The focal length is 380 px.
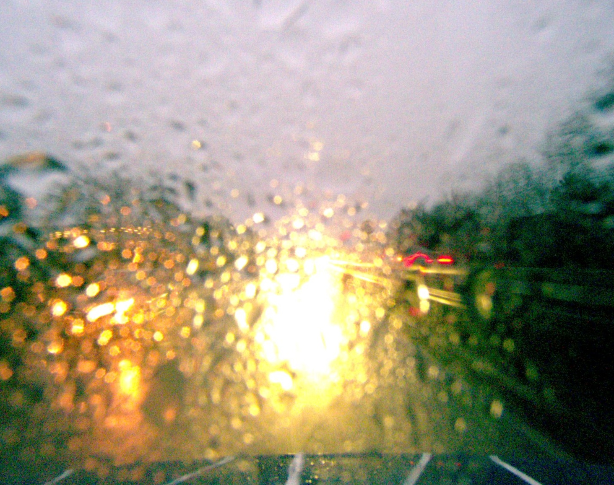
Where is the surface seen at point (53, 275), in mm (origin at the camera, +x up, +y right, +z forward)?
(-2140, -16413, 24257)

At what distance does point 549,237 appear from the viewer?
114 ft

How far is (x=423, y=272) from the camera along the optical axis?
34.3ft

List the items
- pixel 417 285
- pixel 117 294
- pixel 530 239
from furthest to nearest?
pixel 530 239 > pixel 417 285 > pixel 117 294

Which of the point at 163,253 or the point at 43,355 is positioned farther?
the point at 163,253

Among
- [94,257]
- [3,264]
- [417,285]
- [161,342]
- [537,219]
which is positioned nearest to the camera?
[161,342]

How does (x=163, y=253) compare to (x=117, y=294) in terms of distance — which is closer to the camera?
(x=117, y=294)

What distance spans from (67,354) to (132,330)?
1.25 m

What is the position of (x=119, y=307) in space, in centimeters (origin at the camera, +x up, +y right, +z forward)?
(-139, -395, 789)

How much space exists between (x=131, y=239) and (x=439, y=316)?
35073mm

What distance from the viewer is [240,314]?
12.0 metres

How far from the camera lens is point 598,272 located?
25064mm

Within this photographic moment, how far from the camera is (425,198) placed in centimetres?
7862

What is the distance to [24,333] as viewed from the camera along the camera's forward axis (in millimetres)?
9540

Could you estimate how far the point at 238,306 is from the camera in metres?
13.9

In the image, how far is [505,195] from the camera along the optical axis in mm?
43077

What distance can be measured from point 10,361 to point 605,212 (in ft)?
130

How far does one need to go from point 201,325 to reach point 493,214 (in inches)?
1742

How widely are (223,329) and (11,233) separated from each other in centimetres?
1122

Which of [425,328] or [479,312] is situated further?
[425,328]

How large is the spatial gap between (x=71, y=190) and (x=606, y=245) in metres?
44.9

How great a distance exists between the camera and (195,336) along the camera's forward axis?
8.51m

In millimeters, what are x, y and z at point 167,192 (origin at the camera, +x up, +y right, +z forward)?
(5577, -15857, 43217)
